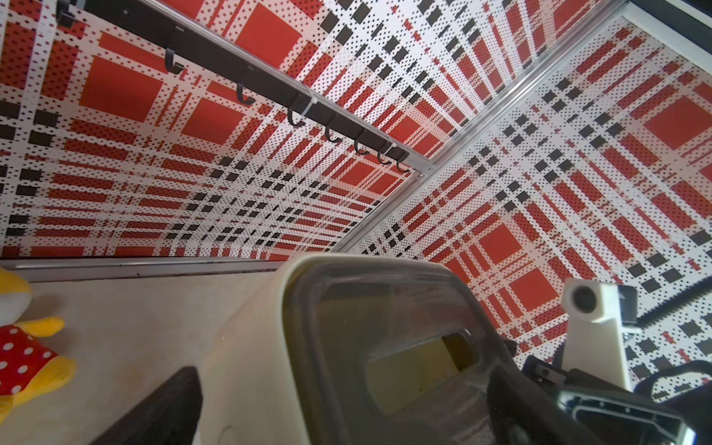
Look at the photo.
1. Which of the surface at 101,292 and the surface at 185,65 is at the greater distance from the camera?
the surface at 101,292
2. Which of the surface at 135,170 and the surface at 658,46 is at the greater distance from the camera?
the surface at 658,46
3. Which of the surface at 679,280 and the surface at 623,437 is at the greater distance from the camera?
the surface at 679,280
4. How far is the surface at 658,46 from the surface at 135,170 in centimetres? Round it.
96 cm
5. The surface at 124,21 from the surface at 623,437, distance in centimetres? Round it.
47 cm
